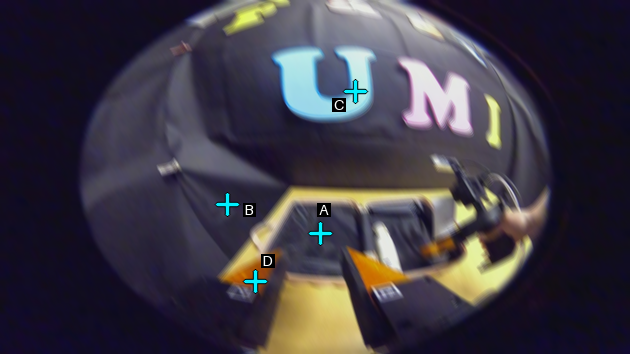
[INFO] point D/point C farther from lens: Point C.
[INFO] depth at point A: 38.0 centimetres.
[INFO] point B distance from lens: 61.0 centimetres.
